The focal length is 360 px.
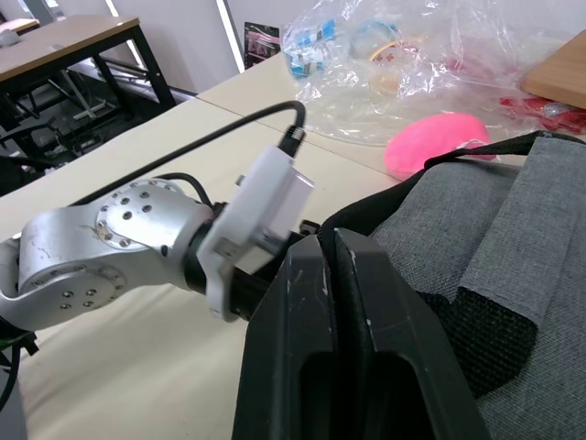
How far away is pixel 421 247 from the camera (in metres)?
0.11

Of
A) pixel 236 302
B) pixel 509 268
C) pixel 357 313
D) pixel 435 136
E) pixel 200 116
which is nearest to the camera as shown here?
pixel 357 313

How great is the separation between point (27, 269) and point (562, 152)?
0.898ft

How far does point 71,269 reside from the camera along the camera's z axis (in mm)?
206

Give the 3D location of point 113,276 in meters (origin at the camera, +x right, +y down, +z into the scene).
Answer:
(-0.111, 0.036, 0.218)

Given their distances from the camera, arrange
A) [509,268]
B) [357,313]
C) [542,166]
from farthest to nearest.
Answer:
1. [542,166]
2. [509,268]
3. [357,313]

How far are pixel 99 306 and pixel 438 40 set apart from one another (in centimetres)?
42.1

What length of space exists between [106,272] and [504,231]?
0.21 meters

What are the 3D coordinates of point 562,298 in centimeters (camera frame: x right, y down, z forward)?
(7.1, 2.2, 9.5)

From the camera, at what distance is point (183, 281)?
214 mm

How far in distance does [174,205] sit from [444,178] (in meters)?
0.15

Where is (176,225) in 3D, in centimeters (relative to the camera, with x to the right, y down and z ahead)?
(-6.8, 0.5, 20.7)

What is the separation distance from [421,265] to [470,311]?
0.02 meters

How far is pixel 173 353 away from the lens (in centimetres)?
28.3

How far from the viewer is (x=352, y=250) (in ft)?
0.26

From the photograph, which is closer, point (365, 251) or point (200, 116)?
point (365, 251)

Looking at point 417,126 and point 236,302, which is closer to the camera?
point 236,302

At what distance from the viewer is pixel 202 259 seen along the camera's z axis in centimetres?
17.2

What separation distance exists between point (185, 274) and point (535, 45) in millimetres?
474

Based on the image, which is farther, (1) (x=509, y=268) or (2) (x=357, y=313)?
(1) (x=509, y=268)

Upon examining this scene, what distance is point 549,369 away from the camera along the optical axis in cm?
8.4

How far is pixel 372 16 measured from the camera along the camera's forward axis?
0.61 meters

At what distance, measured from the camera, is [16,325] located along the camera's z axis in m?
0.22
